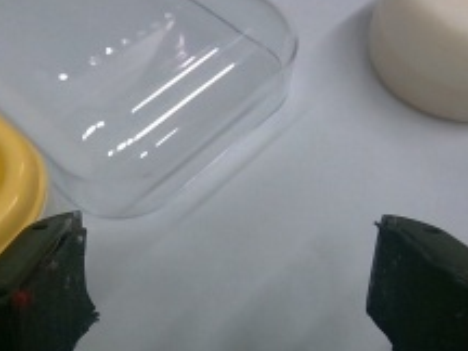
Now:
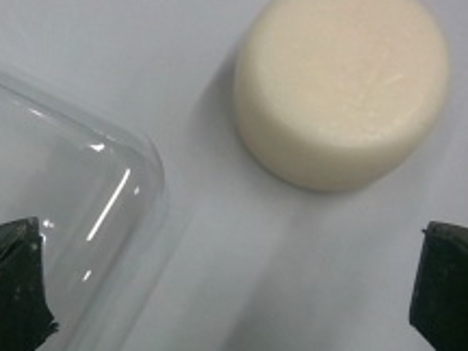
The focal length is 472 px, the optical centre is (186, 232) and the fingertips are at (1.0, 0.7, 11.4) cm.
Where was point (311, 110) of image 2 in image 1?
[461, 3]
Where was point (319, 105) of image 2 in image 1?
out of view
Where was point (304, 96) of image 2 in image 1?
out of view
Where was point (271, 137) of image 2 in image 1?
[415, 25]
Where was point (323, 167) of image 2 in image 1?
[462, 60]
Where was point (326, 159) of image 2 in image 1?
[467, 50]
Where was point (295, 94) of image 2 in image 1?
out of view
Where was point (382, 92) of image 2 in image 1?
out of view
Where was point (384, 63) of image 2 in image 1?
out of view
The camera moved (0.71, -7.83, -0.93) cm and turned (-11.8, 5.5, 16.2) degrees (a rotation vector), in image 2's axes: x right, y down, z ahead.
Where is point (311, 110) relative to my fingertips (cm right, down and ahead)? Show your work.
Match in image 1: (461, 3)
Lens distortion: small
Without the rotation = (461, 3) rotated by (11.8, -5.5, -16.2) degrees = (344, -189)
Parallax in y = -189 - 110 = -299 px
Pixels from centre = -189 - 232 = -421 px
Depth = (focal length × move down - pixels from centre × move ahead) / parallax = (472 × (-7.83) - (-421) × (-0.93)) / (-299) = (-3695.76 - 391.53) / (-299) = -4087.29 / (-299) = 13.7 cm
Right of the camera = (x - centre x) × depth / focal length = (311 - 186) × 13.7 / 472 = 3.6 cm
Down from the camera = (y - centre y) × depth / focal length = (110 - 232) × 13.7 / 472 = -3.5 cm
From the fingertips = (right, down, depth) - fingertips = (3.6, -3.5, 13.7) - (1.0, 0.7, 11.4) = (2.6, -4.2, 2.3) cm
Between the fingers? no
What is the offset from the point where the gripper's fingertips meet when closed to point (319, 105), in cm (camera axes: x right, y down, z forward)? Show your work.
Match in image 1: out of view, so can't triangulate
Estimated depth ≈ 13.6 cm
Right of the camera = (x - centre x) × depth / focal length = (319 - 186) × 13.6 / 472 = 3.8 cm
Down from the camera = (y - centre y) × depth / focal length = (105 - 232) × 13.6 / 472 = -3.7 cm
From the fingertips = (right, down, depth) - fingertips = (3.8, -3.7, 13.6) - (1.0, 0.7, 11.4) = (2.8, -4.4, 2.2) cm
Between the fingers? no
